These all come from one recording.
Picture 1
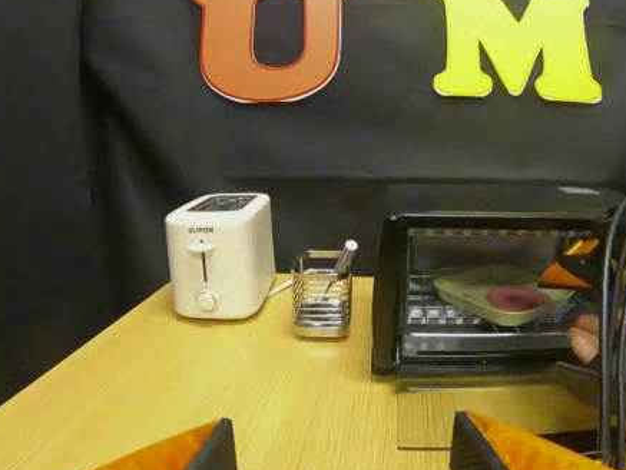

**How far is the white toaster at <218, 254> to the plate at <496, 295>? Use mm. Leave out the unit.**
341

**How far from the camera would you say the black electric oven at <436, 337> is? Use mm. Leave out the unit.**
457

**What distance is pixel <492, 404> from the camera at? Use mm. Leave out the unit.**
377

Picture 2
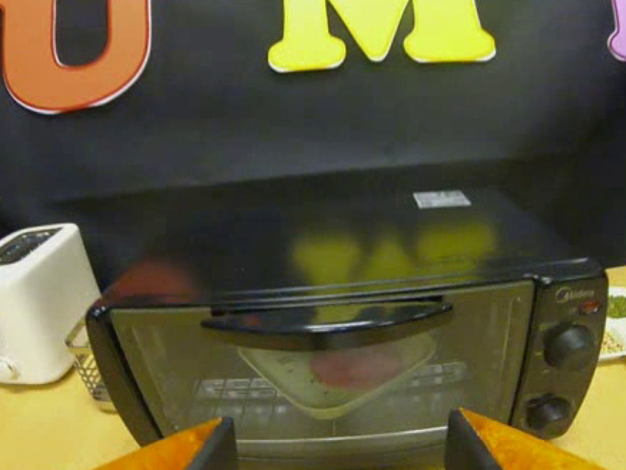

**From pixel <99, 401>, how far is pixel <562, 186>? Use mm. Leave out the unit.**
693

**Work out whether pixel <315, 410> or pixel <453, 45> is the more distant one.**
pixel <453, 45>

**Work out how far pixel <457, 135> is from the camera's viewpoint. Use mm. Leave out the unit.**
604

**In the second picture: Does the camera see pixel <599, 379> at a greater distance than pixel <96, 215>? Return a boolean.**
false

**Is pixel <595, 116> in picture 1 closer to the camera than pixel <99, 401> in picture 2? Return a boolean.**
false

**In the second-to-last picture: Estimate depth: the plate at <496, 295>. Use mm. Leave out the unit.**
495

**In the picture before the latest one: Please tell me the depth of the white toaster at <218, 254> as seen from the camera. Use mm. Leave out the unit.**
564

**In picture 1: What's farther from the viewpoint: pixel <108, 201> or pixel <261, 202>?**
pixel <108, 201>

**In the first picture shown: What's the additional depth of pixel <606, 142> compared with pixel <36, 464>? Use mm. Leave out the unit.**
413

